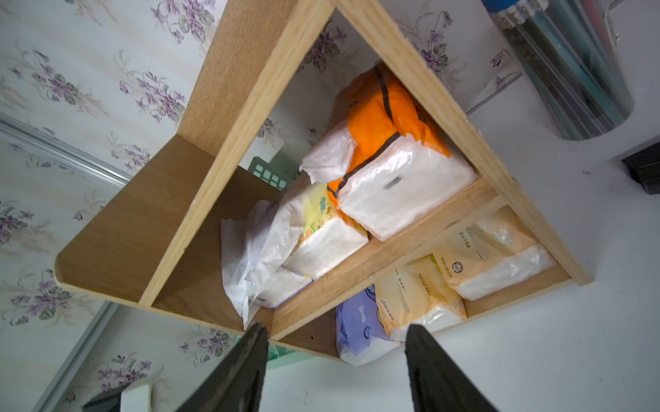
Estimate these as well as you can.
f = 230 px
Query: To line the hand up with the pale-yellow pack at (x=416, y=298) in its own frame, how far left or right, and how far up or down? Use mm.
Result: It's 103 mm right and 133 mm down in the gripper's frame.
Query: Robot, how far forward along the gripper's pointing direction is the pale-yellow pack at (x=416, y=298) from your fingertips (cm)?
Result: 14.4 cm forward.
